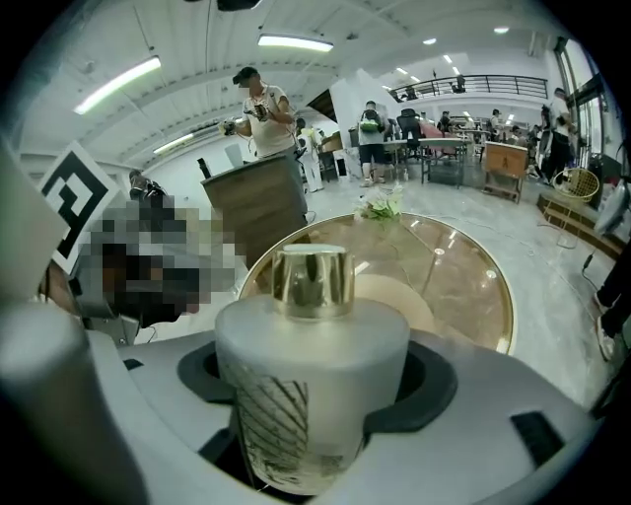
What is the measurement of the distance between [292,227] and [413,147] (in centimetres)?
334.5

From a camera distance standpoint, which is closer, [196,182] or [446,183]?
[446,183]

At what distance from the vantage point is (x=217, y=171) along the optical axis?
4.097 metres

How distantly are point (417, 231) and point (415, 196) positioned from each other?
1810 mm

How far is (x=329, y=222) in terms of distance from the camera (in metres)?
0.546

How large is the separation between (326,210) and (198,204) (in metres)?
4.722

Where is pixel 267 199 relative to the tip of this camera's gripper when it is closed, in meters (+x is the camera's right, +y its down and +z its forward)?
(-0.247, -0.329, 0.675)

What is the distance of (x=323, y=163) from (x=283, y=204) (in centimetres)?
374.6

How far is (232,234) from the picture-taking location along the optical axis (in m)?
0.750

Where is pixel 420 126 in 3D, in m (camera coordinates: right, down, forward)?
(2.046, -2.353, 1.988)

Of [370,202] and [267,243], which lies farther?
[267,243]

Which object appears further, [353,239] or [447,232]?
[353,239]

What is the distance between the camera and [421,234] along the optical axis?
396mm

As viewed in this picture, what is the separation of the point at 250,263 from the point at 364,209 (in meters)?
0.723

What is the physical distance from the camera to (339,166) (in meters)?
3.281

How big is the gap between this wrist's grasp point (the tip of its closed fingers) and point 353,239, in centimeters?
47.0

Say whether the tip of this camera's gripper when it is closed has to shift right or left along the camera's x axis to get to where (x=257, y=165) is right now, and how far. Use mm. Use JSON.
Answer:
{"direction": "left", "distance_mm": 279}

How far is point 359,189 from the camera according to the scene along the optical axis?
2.538 meters

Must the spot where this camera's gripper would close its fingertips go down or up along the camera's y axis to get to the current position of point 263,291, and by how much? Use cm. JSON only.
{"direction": "down", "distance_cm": 6.5}

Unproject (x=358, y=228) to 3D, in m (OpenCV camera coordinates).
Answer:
(0.163, -0.078, 0.526)

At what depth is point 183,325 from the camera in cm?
88.2

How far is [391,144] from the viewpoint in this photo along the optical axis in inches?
89.96

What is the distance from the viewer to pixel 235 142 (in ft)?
12.719

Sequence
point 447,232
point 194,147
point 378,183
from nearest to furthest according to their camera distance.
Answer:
point 447,232 < point 378,183 < point 194,147

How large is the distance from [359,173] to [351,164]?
308 mm

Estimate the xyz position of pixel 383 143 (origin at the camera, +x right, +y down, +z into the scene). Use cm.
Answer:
(126.6, -193.5, 223.3)

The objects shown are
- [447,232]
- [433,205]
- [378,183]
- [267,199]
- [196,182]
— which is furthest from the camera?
[196,182]
